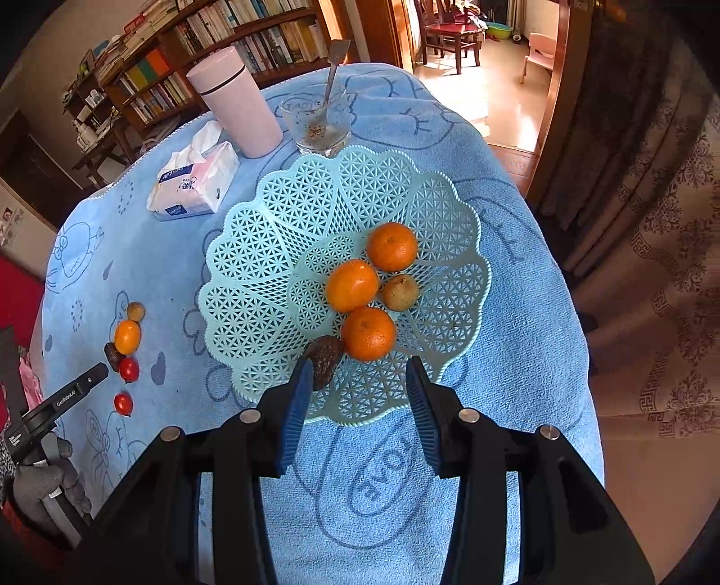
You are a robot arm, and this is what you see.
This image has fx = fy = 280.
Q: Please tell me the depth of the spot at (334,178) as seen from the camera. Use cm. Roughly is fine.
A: 23 cm
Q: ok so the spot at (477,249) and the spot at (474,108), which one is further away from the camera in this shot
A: The spot at (474,108)
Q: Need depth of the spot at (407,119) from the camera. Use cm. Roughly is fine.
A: 28 cm
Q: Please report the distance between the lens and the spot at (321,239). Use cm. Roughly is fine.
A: 25 cm
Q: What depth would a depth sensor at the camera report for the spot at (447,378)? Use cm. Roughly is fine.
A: 18 cm
